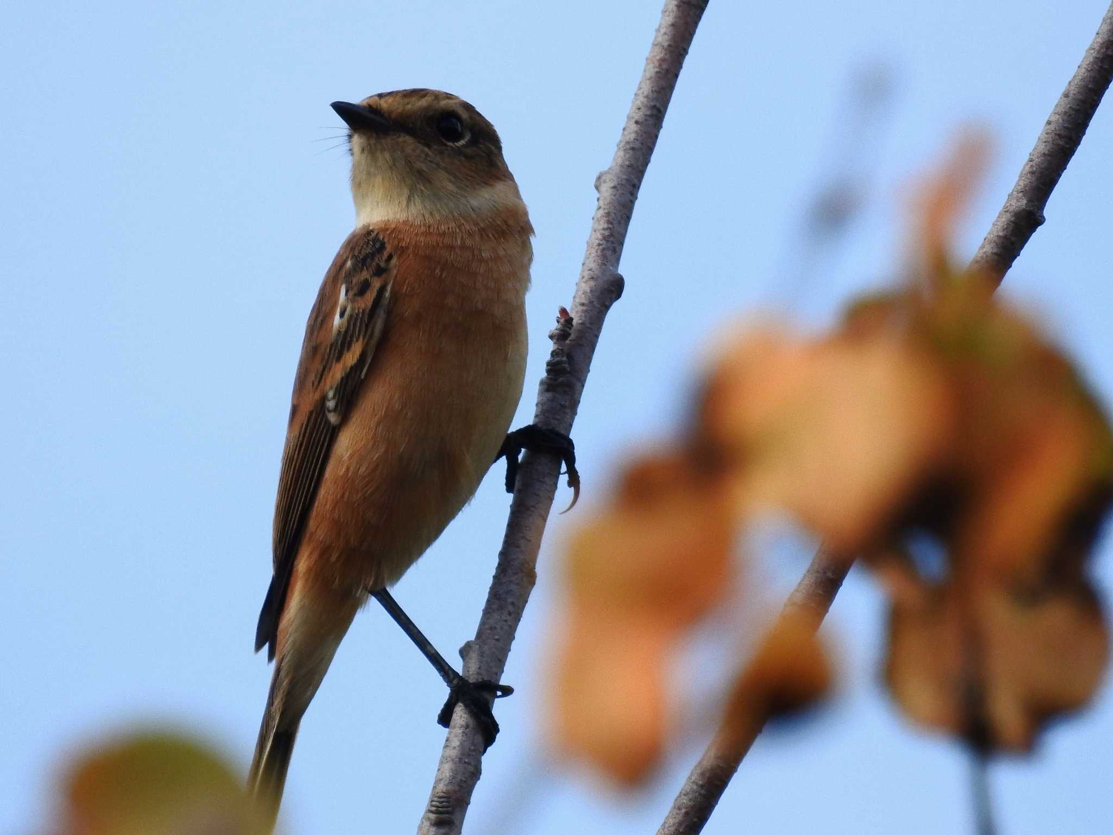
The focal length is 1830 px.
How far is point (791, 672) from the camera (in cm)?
12.3
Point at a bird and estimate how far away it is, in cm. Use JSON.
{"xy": [393, 396], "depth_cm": 28.4}
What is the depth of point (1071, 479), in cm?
12.2
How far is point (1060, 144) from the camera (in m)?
0.142
